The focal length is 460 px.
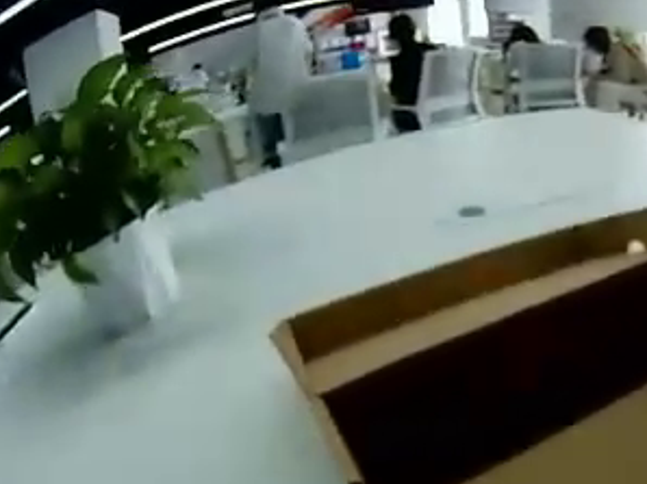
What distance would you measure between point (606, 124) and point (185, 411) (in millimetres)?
1084

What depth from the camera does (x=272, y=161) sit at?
9.436 feet

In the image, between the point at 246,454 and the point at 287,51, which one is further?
the point at 287,51

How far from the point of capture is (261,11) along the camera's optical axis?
265.3 centimetres

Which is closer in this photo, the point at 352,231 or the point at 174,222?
the point at 352,231

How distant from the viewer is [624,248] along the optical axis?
346 millimetres

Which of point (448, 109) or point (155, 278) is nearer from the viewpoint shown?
point (155, 278)

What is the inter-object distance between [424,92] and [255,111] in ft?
3.443

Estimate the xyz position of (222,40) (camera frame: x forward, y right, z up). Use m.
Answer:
(6.356, -1.727, 2.996)

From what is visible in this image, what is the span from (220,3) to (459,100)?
509.5 centimetres

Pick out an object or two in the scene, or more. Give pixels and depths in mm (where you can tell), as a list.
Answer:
- white table (100, 461)
- open shoe box (578, 417): 253 mm

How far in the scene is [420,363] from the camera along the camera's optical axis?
0.768ft

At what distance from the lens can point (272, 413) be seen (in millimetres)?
357

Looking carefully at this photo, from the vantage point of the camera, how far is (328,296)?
50.0 cm

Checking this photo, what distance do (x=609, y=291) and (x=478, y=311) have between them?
12.5cm

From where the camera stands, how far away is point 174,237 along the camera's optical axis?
0.879 m

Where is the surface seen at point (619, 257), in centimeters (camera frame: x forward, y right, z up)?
(34.3, 25.7, -0.6)

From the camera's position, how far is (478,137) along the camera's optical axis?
987mm
